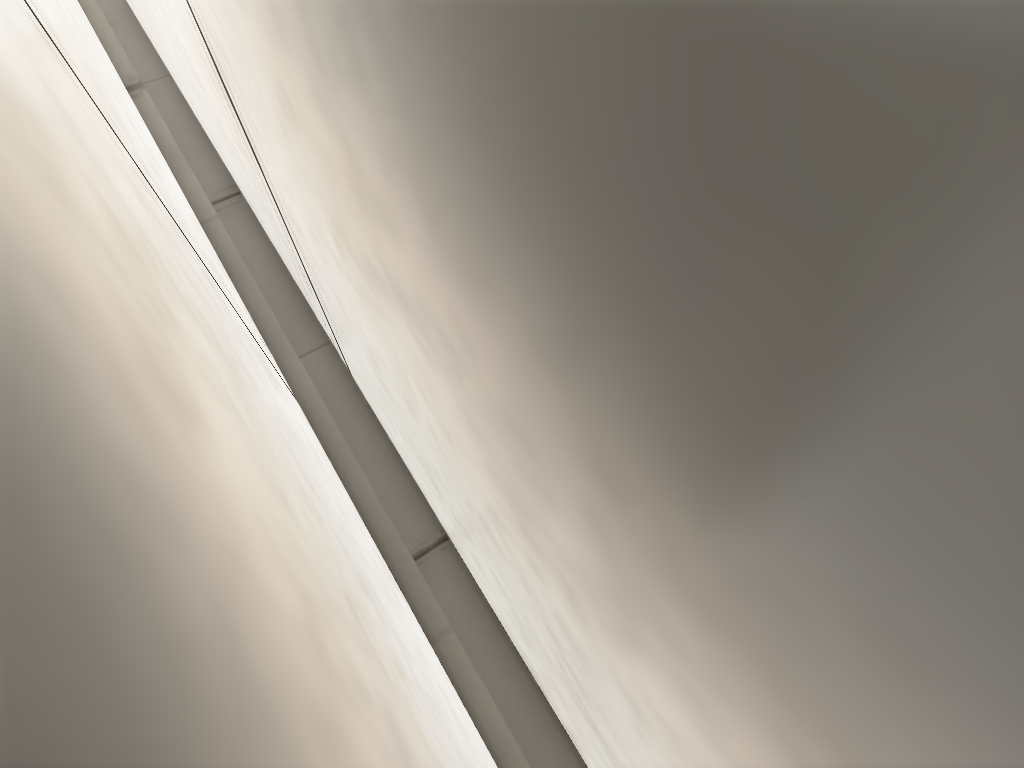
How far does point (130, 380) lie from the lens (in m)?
0.129

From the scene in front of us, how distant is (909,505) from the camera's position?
0.204 feet

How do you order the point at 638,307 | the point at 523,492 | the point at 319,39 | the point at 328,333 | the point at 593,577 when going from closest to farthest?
the point at 638,307, the point at 319,39, the point at 593,577, the point at 523,492, the point at 328,333

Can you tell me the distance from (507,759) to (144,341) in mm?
628

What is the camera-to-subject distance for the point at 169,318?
21.6 cm

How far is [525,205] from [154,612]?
8.5 cm

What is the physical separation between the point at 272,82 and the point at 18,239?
0.179 m

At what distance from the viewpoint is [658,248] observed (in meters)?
0.078

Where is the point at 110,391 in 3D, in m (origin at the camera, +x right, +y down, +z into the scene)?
(-0.077, 0.001, 0.113)

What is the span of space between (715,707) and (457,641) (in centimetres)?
57.5

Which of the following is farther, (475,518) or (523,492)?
(475,518)

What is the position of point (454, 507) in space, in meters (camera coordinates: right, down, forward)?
(-0.048, 0.102, 0.487)

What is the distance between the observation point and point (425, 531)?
728mm

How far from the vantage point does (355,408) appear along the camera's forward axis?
79.7cm

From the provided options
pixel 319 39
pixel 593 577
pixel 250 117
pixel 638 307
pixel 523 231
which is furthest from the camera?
pixel 250 117

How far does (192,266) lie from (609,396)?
396 millimetres

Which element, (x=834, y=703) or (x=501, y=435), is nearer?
(x=834, y=703)

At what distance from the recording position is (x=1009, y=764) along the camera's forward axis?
0.225 feet

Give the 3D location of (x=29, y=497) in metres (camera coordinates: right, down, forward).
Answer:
(-0.055, 0.013, 0.068)

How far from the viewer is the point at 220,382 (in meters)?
0.249

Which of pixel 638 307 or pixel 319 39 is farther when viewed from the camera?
pixel 319 39

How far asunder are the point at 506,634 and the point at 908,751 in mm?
643

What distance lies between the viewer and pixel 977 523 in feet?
0.184
